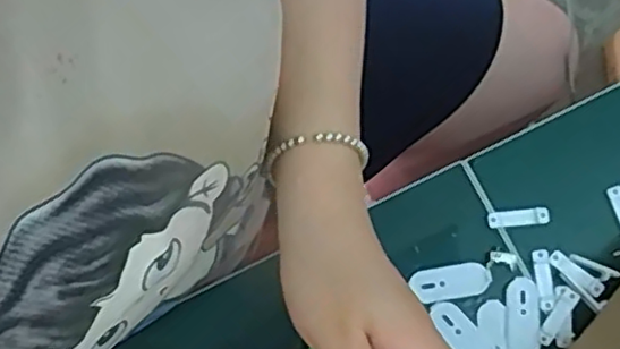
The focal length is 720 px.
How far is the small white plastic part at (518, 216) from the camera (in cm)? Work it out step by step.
Edges: (487, 221), (550, 215)
Real size ~ 3.9 cm
Apparent size = sqrt((550 - 487)**2 + (221 - 215)**2) = 63 px
Distance from the camera = focal length * real size / apparent size = 720 * 3.9 / 63 = 44.6 cm
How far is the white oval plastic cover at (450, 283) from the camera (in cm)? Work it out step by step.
Edges: (411, 290), (492, 275)
Real size ~ 5.0 cm
Apparent size = sqrt((492 - 411)**2 + (290 - 275)**2) = 82 px
Distance from the camera = focal length * real size / apparent size = 720 * 5.0 / 82 = 43.9 cm
